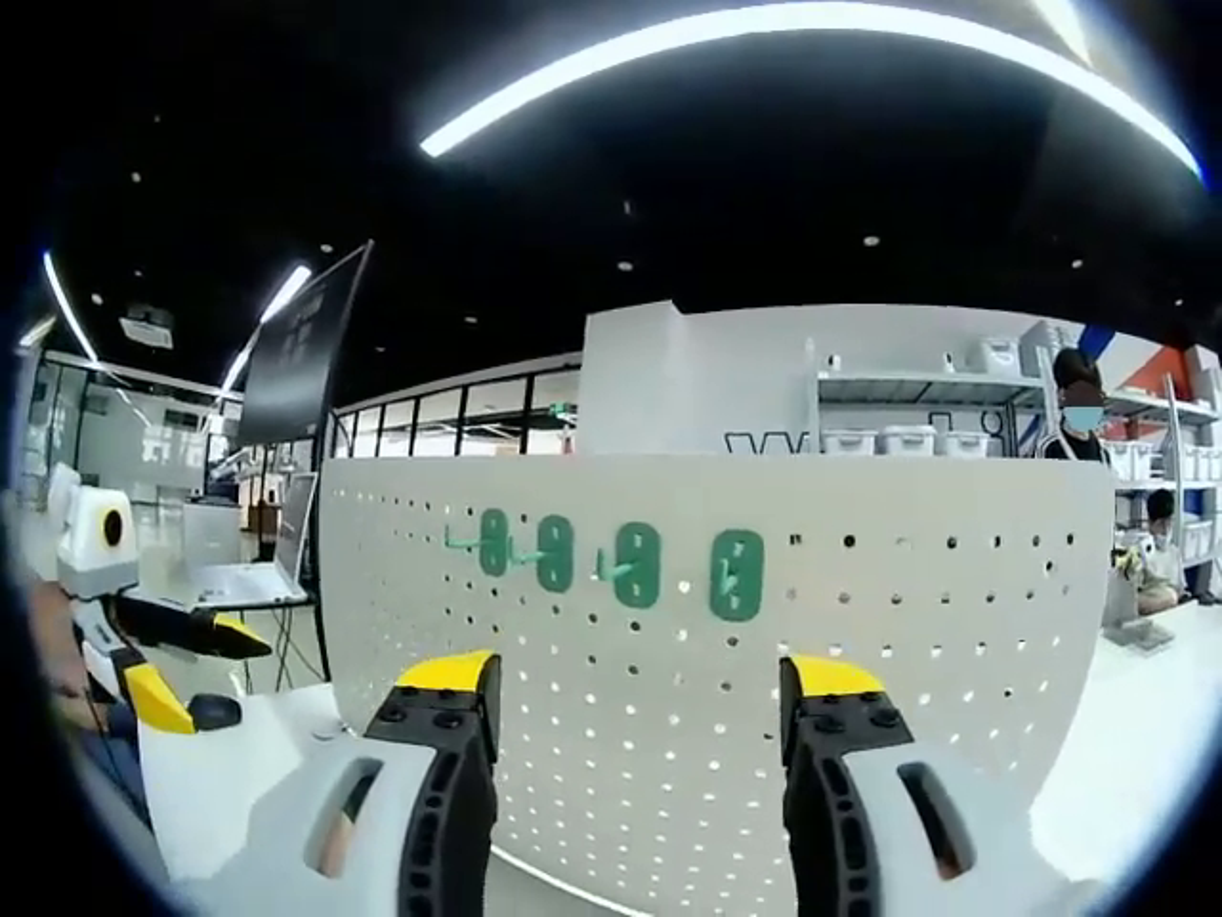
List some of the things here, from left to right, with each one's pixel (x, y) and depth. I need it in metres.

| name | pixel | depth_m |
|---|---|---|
| white pegboard | [640, 612] | 0.202 |
| white storage bin | [835, 442] | 1.866 |
| metal shelf | [835, 388] | 2.034 |
| white storage bin | [896, 440] | 1.712 |
| white storage bin | [949, 444] | 1.608 |

